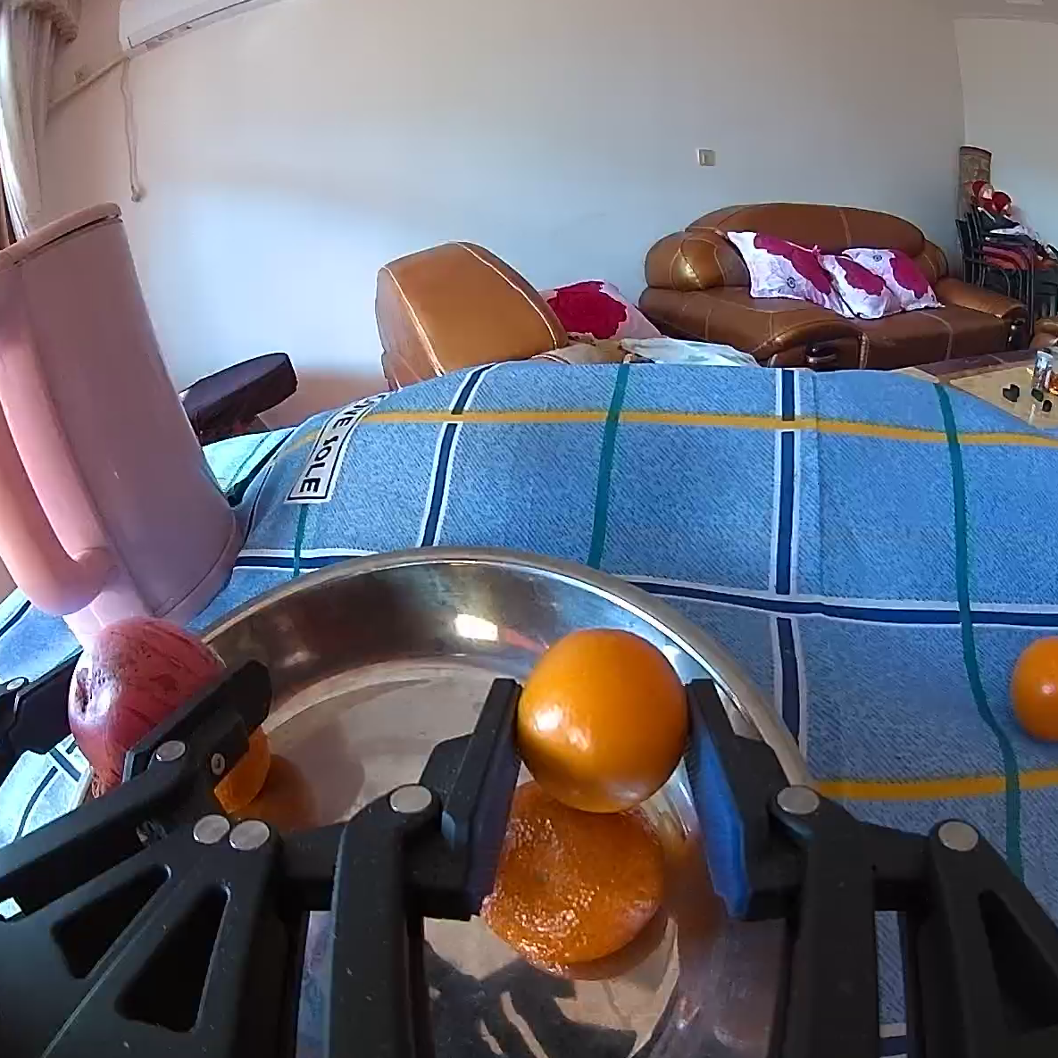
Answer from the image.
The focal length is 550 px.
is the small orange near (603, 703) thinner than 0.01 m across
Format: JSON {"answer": false}
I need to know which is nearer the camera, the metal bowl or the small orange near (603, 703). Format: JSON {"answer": "small orange"}
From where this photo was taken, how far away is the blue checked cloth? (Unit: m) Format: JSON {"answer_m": 0.205}
